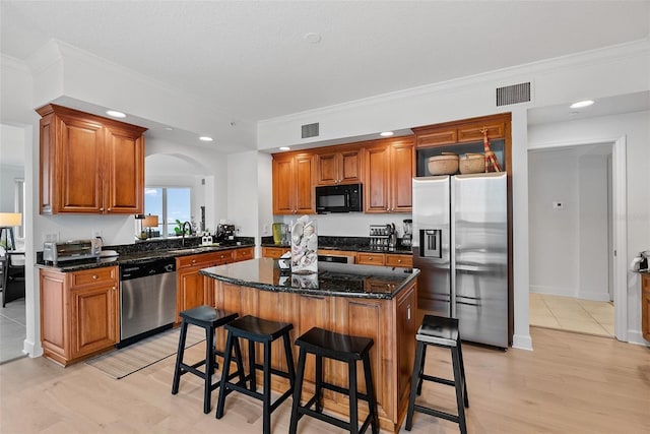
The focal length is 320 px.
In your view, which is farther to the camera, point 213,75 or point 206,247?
point 206,247

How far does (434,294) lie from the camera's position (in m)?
3.50

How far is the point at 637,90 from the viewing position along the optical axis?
2.83 meters

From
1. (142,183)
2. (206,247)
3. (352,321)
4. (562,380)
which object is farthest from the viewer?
(206,247)

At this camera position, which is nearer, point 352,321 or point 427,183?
point 352,321

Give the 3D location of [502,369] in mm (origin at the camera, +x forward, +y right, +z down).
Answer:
(2840, 1586, 1363)

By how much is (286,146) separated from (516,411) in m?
4.06

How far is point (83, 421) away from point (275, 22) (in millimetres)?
3171

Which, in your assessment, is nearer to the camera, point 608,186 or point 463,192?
point 463,192

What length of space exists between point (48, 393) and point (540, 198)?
22.0 ft

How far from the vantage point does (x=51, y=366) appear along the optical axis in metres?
2.96

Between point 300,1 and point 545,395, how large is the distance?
11.2 feet

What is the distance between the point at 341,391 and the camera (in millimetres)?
2012

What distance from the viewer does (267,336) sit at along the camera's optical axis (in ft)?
6.56

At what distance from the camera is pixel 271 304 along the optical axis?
97.0 inches

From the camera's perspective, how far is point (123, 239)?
3.97 metres

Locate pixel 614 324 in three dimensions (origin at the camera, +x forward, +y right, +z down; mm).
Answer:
(3631, 3318, 1232)

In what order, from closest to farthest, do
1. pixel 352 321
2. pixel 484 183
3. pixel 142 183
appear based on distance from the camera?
pixel 352 321, pixel 484 183, pixel 142 183

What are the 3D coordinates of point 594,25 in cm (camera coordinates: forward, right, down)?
(252, 214, -152)

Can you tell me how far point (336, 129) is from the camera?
14.3ft

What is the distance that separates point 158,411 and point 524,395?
272cm

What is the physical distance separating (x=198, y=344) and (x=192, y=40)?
296cm

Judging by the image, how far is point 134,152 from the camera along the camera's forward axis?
3.77m
